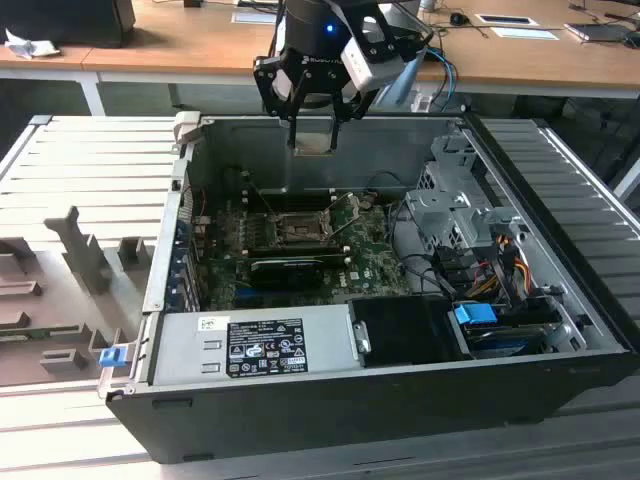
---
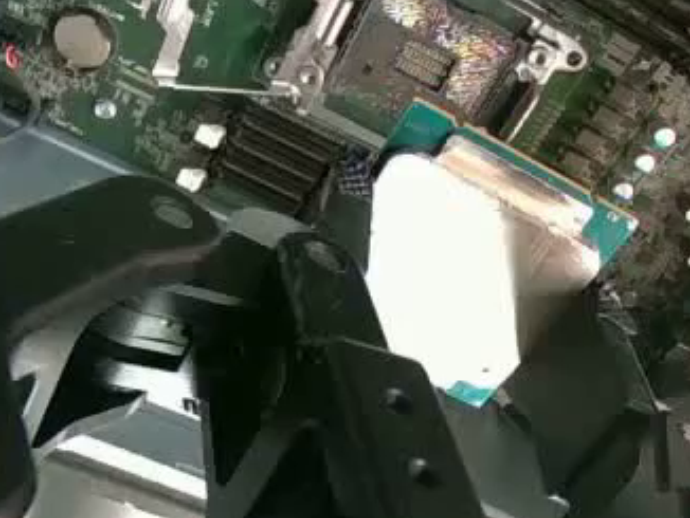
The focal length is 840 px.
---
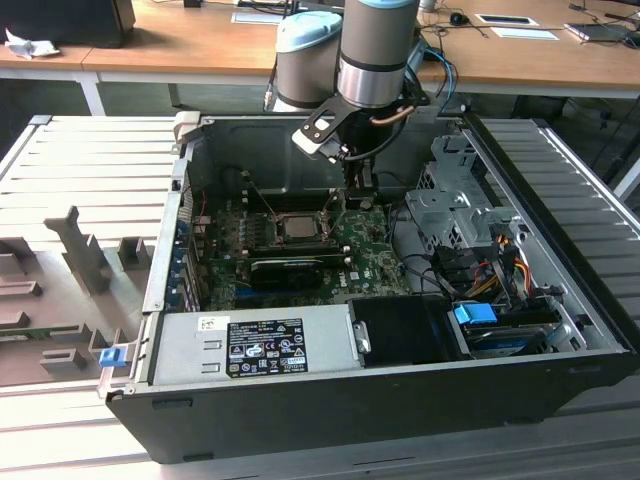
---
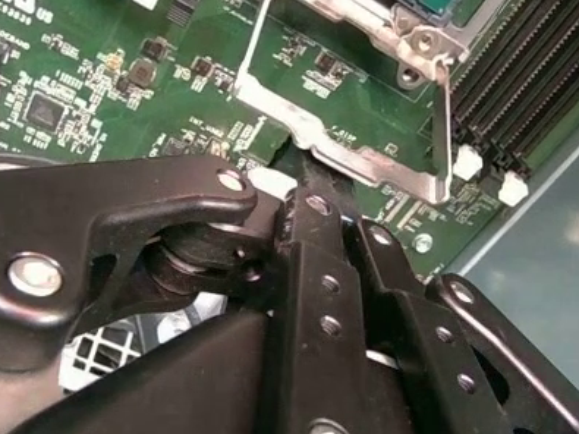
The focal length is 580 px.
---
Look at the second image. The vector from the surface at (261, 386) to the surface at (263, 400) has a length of 0.002 m.
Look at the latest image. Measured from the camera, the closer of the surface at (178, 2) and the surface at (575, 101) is the surface at (178, 2).
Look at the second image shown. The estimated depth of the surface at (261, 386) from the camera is 0.106 m.
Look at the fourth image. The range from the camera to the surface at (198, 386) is 0.070 m.
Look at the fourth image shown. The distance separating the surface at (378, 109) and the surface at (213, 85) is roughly 0.057 m.
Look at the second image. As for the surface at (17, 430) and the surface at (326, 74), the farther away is the surface at (326, 74).
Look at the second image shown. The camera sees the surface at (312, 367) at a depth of 0.090 m.
